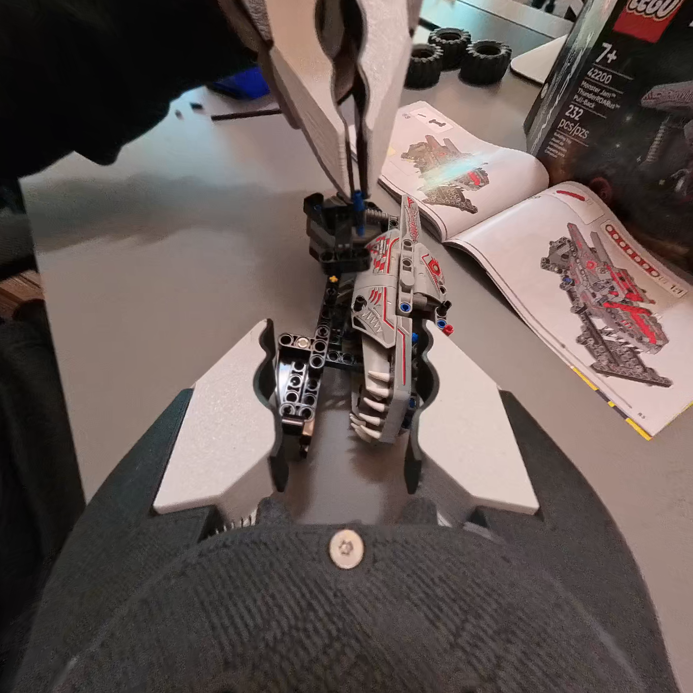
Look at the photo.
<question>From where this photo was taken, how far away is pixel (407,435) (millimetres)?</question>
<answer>182 mm</answer>
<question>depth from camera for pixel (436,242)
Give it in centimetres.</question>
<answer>25.3 cm</answer>
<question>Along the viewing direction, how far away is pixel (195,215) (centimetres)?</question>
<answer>27.9 cm</answer>
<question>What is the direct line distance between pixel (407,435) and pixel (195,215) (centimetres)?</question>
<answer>27.5 cm</answer>
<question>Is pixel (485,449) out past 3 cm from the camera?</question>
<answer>yep</answer>
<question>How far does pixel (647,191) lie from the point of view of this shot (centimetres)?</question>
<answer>22.1 cm</answer>
